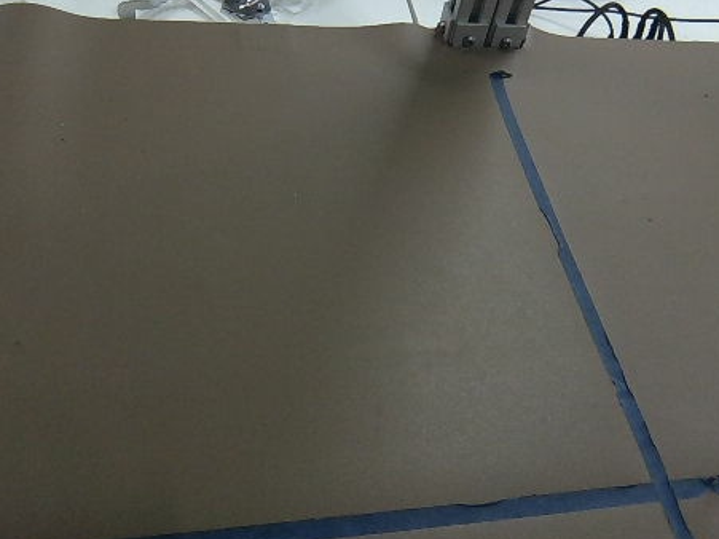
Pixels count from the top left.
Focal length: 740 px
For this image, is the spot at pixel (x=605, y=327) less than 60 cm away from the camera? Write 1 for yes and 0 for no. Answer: 1
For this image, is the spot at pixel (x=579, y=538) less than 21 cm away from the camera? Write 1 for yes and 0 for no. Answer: 0
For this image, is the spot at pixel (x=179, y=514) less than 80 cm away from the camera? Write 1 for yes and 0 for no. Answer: 1
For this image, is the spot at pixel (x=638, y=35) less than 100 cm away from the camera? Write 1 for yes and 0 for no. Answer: 1
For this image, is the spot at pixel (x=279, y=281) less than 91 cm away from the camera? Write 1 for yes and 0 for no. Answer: 1
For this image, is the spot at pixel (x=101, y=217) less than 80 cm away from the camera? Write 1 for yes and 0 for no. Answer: 1
